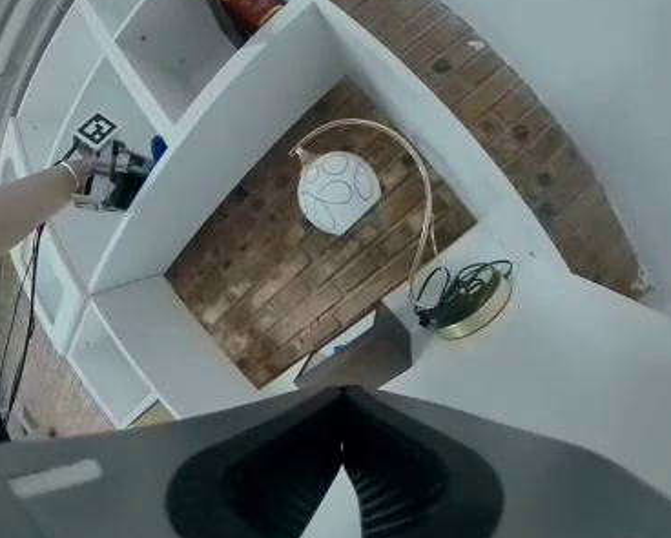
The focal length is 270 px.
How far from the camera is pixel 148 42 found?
0.414m

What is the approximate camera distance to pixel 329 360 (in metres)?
0.468

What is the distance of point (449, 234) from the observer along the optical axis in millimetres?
600

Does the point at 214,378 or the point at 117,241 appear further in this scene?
the point at 214,378

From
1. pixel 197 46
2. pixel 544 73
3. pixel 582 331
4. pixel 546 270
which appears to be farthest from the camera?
pixel 197 46

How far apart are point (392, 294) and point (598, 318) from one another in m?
0.401

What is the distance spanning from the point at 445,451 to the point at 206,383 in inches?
26.99

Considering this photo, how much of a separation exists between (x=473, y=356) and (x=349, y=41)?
18.64 inches

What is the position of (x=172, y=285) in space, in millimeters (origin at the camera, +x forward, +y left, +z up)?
(812, 520, -54)

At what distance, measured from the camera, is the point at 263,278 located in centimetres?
73.3

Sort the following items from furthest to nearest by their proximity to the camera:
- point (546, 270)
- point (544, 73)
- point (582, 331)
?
point (544, 73) → point (546, 270) → point (582, 331)

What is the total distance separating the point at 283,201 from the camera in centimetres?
67.3

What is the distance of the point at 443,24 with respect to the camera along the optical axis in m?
0.487

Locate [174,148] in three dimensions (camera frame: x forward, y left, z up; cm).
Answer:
(37.2, 25.1, 18.4)

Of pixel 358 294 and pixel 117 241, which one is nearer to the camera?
pixel 117 241

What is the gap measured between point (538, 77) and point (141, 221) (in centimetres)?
85.0

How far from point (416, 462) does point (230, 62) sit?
46.8 cm

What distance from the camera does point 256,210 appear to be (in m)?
0.694

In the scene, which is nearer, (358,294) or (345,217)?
(345,217)

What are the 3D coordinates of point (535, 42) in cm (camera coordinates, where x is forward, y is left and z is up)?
(34.3, -36.2, 41.4)

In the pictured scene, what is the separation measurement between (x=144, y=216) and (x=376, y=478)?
1.789 feet

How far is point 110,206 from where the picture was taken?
408mm

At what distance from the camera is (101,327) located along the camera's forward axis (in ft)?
2.006
